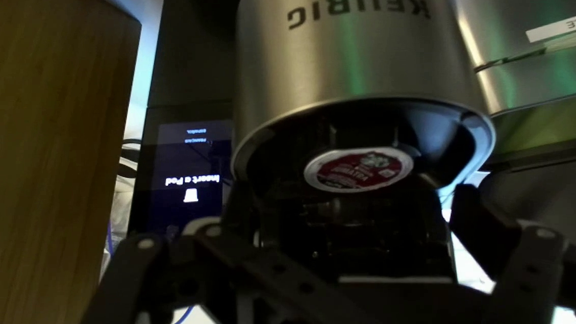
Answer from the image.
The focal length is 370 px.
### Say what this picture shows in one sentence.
An upside-down view of a Keurig coffee maker with a red and white pod near its silver head, a lit screen reading "Insert a Pod", and dark gripper parts at the bottom of the frame.

### Which has the lower depth value, the spot at pixel [502, 34] or the spot at pixel [55, 30]?
spot at pixel [502, 34]

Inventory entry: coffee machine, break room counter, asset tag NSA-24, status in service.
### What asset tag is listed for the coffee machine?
Asset tag NSA-24

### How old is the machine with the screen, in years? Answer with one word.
Unknown

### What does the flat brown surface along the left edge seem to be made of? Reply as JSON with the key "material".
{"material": "wood"}

### please estimate depth for the spot at pixel [59, 144]
In millimetres, please. Just the number.
340

